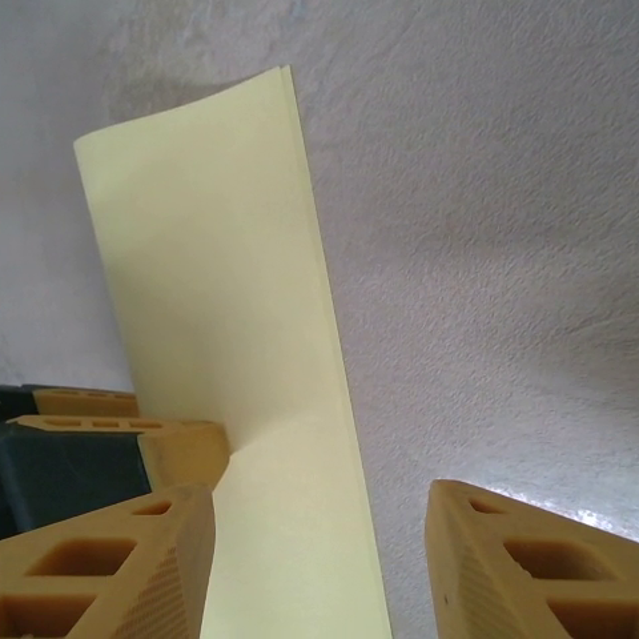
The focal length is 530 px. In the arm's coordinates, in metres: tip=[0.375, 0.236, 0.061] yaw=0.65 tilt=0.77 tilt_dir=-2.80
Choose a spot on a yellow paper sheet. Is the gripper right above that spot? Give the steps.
Yellow paper sheet: pixel (197, 187)
Where the gripper would land: (457, 418)
Offset right in the image ≈ -0.100 m
Offset up in the image ≈ 0.055 m
Image right, in the arm's axes = (cos(yaw), sin(yaw)) = (cos(0.65), sin(0.65)) = (0.796, 0.605)
Image up, in the arm's axes = (-sin(yaw), cos(yaw)) = (-0.605, 0.796)
Move = offset right × image right + offset up × image up = -0.100 × (0.796, 0.605) + 0.055 × (-0.605, 0.796) = (-0.113, -0.017) m
New position = tip + move = (0.375, 0.236) + (-0.113, -0.017) = (0.262, 0.219) m
Distance to move = √((-0.113)² + (-0.017)²) = 0.114 m
Lined up (within 0.02 m)? 0.114 ≥ 0.02, so no
